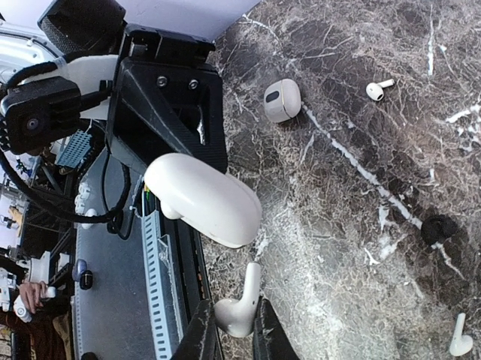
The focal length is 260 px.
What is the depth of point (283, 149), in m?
0.28
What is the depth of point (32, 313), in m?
0.55
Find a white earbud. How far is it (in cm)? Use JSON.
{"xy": [234, 314], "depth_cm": 8.3}
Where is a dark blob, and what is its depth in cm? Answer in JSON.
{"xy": [438, 228], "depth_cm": 15.1}
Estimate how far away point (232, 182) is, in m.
0.10
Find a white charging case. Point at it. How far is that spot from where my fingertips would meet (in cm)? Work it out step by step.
Where the fingertips would meet: pixel (234, 311), depth ≈ 9.4 cm
White charging case: pixel (282, 94), depth ≈ 27.2 cm
Ahead = object depth − fingertip depth = 27.2 − 9.4 = 17.8 cm
Right of the fingertips ≈ 5.5 cm
Down from the fingertips ≈ -14.8 cm
Distance = √(ahead² + right² + down²) = √(17.8² + 5.5² + (-14.8)²) = 23.8 cm
